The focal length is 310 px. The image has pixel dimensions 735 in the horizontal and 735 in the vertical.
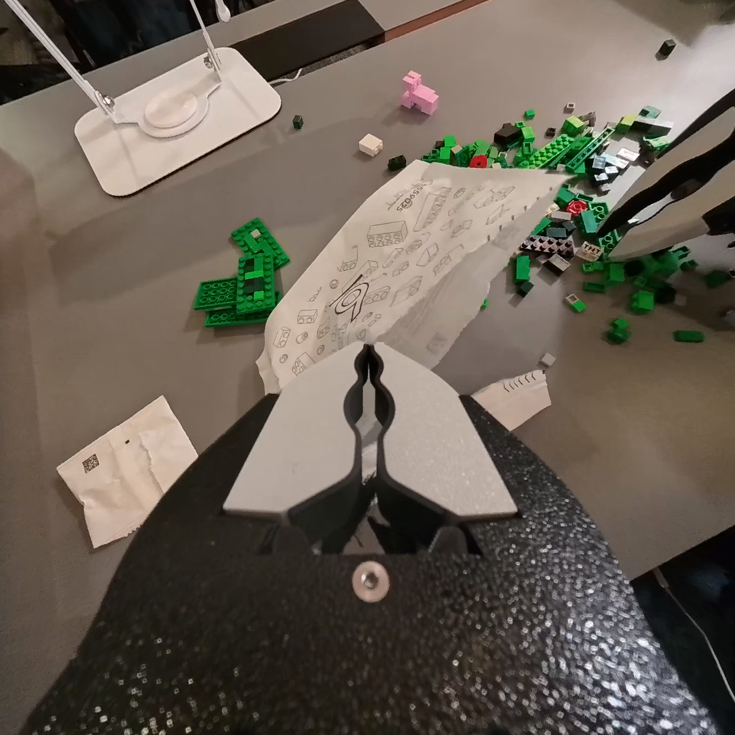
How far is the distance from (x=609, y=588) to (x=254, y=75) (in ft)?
1.79

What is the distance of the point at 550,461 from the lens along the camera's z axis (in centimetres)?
21.7

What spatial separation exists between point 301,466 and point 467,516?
38 millimetres

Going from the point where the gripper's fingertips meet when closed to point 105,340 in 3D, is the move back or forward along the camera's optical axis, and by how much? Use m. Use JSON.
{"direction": "forward", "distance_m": 0.137}

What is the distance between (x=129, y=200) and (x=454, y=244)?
0.38m

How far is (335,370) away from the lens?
107 millimetres

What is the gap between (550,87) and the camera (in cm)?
33.5

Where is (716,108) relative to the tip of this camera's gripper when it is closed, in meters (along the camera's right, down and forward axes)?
(0.234, -0.165, 0.063)

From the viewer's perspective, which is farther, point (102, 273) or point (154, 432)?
point (102, 273)

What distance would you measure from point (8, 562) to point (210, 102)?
489mm

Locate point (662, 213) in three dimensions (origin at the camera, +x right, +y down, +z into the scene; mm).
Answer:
(204, -106, 213)

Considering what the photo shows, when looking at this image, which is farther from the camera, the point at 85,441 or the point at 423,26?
the point at 423,26

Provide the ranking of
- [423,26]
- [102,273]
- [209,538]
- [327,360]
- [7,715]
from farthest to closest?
[423,26]
[102,273]
[7,715]
[327,360]
[209,538]

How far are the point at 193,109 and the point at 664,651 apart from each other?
72.0cm

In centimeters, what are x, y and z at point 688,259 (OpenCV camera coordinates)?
(26.7, -9.0, 25.7)

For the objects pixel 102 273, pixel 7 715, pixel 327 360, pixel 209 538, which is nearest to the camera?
pixel 209 538

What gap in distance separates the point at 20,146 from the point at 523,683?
0.65 meters

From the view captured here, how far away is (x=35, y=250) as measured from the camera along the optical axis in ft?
1.06

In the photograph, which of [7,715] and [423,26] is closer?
[7,715]

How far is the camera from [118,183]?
13.42 inches

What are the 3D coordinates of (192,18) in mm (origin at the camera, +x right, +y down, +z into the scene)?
(-834, -1662, 1469)

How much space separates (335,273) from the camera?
20.1 cm

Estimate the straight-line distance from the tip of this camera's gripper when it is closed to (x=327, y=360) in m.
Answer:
0.04

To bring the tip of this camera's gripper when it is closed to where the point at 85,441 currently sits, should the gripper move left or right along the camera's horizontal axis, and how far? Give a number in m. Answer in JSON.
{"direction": "left", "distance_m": 0.231}

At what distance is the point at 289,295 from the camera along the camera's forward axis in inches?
8.49

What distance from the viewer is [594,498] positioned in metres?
0.21

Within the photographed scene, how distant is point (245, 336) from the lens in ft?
0.89
